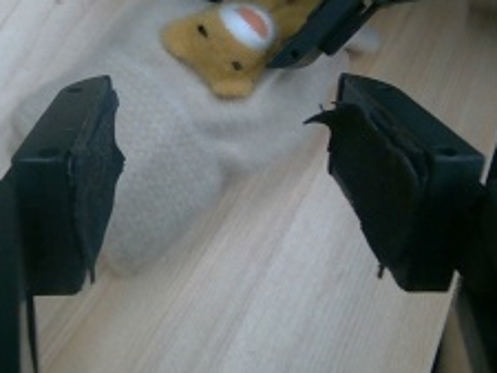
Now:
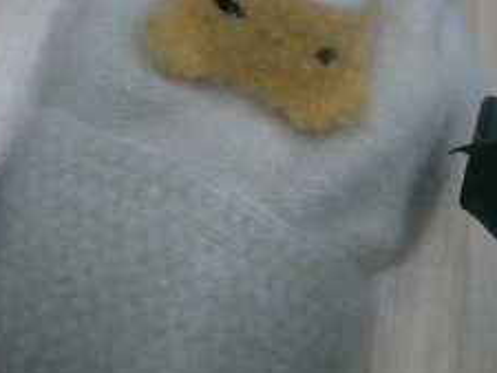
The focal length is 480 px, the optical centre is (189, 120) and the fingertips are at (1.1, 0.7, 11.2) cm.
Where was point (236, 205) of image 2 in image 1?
[177, 110]
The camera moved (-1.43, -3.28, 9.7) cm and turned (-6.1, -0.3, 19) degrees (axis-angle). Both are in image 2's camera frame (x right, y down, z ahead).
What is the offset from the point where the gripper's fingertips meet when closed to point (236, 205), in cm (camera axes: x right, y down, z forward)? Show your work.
Same point in image 1: (177, 110)
Lens distortion: small
With the camera's turn undone = (177, 110) rotated by (6.1, 0.3, -19) degrees = (168, 64)
Shift in y = 64 - 205 = -141 px
Pixels from centre = 64 - 120 = -56 px
Depth = (focal length * move down - pixels from centre * move ahead) / shift = (480 * (-3.28) - (-56) * 9.7) / (-141) = (-1574.4 - (-543.2)) / (-141) = -1031.2 / (-141) = 7.3 cm
Right of the camera = (x - centre x) * depth / focal length = (236 - 189) * 7.3 / 480 = 0.7 cm
Down from the camera = (y - centre y) * depth / focal length = (205 - 120) * 7.3 / 480 = 1.3 cm
From the fingertips = (right, down, depth) - fingertips = (0.7, 1.3, 7.3) - (1.1, 0.7, 11.2) = (-0.4, 0.6, -3.9) cm
If I closed now, would that point be between the fingertips? maybe
